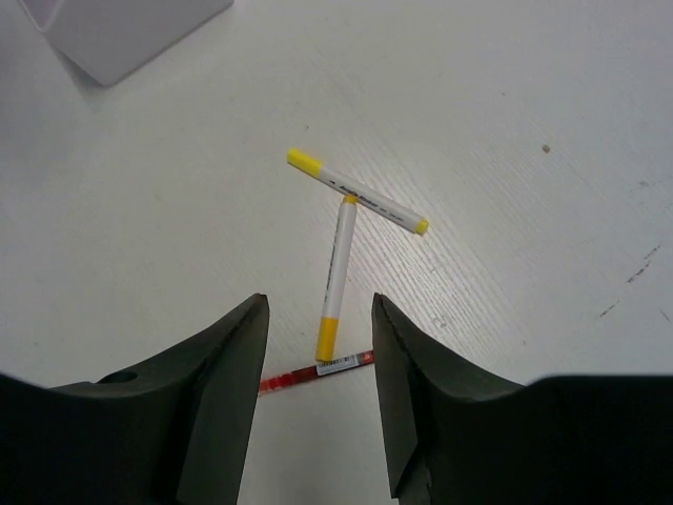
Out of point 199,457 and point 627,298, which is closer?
point 199,457

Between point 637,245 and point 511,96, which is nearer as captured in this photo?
point 637,245

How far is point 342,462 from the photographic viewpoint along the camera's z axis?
28.5cm

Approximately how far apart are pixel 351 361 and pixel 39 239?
27.6 cm

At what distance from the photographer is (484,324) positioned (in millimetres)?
294

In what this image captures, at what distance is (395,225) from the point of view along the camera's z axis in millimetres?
313

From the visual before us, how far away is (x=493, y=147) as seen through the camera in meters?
0.317

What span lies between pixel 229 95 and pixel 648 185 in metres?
0.335

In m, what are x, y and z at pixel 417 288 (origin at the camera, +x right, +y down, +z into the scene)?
(0.059, 0.022, 0.303)

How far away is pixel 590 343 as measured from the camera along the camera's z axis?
285 millimetres

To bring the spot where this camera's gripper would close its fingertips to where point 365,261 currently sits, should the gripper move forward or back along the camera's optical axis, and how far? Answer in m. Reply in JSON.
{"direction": "forward", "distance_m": 0.160}

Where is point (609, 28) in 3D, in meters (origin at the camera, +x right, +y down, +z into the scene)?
(0.219, -0.184, 0.327)

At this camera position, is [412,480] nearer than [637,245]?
Yes

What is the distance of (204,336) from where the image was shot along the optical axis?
4.09 inches

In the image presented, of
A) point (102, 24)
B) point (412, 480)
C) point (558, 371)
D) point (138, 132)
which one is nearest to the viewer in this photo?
point (412, 480)

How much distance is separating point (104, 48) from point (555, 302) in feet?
1.301

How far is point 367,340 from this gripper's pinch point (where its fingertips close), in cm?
15.8

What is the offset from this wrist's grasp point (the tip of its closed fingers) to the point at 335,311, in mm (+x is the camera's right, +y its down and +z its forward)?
(6, 22, 150)

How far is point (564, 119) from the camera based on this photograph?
1.039 ft

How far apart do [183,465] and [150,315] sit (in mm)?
273

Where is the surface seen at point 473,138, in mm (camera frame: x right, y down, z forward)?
(107, -94, 320)

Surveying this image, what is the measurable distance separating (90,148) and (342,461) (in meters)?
0.324

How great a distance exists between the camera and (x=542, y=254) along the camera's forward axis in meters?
0.299

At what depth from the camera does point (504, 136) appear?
0.318 metres

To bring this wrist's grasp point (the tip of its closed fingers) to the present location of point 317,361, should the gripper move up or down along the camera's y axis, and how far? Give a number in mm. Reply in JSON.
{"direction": "down", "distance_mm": 58}

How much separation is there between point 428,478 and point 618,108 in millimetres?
354

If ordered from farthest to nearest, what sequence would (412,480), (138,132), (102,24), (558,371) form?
(138,132), (102,24), (558,371), (412,480)
